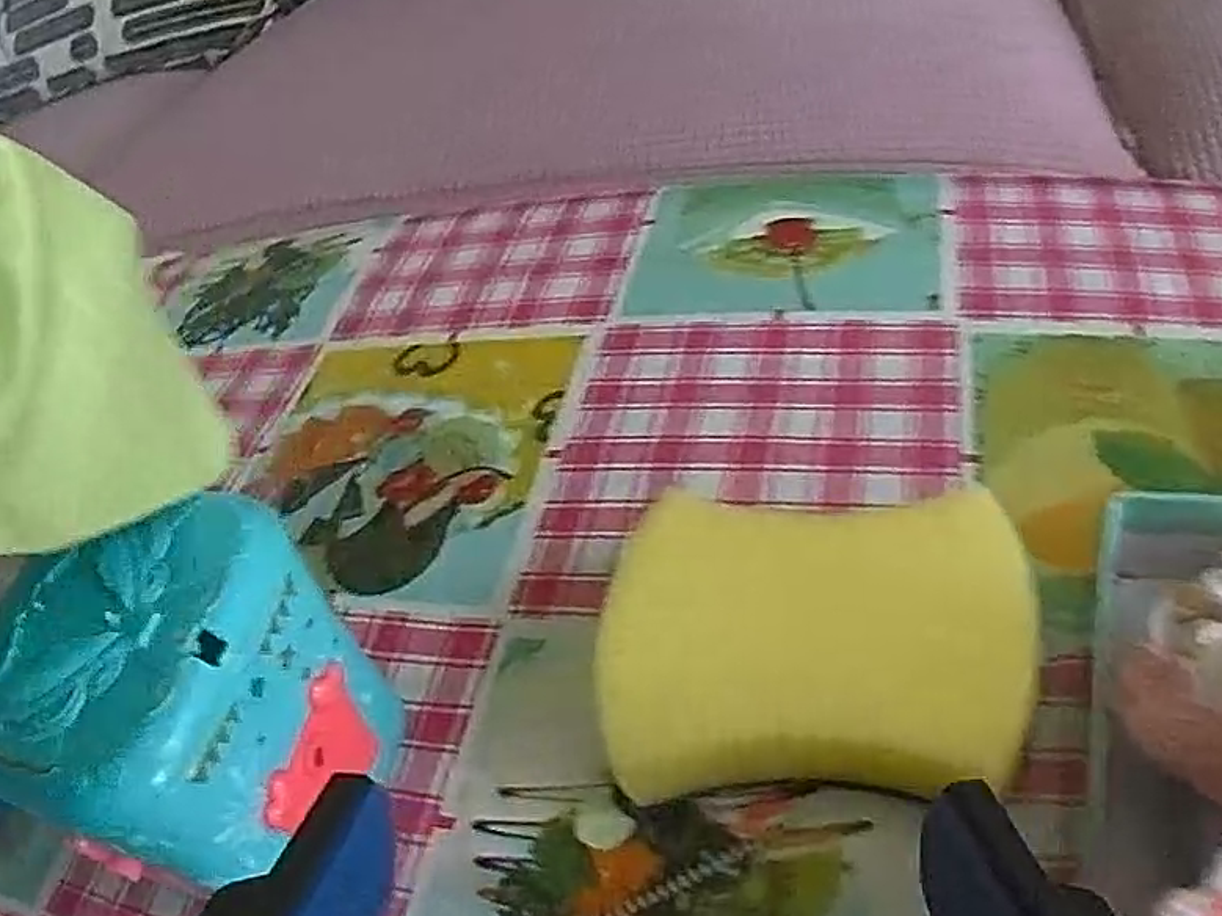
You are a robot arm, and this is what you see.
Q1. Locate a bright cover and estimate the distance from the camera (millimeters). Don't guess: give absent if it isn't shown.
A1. (758, 338), 318 millimetres

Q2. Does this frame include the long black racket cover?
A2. no

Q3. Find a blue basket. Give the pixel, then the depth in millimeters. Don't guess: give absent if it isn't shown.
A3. (176, 683), 166 millimetres

